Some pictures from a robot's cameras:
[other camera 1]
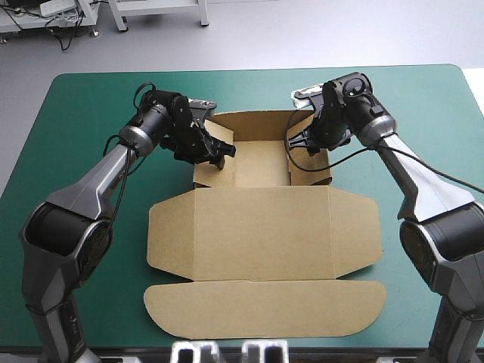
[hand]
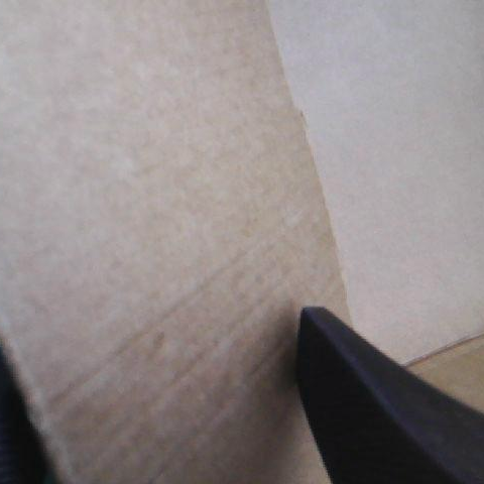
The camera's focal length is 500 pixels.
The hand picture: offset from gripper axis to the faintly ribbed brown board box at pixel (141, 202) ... left by 1 centimetre; up by 4 centimetres
